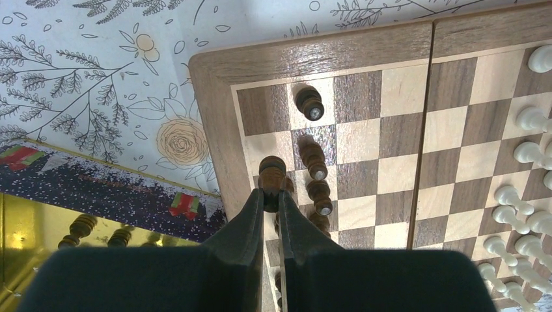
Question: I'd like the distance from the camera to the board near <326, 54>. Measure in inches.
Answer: About 6.4 inches from the camera.

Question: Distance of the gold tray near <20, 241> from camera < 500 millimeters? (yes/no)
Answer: Yes.

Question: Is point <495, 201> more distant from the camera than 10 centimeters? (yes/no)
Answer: Yes.

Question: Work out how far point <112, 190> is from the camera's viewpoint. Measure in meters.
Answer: It's 0.188 meters away.

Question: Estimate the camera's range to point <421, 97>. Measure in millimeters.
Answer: I'd estimate 177 millimeters.

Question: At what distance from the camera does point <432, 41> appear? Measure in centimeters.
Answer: The depth is 16.3 centimeters.

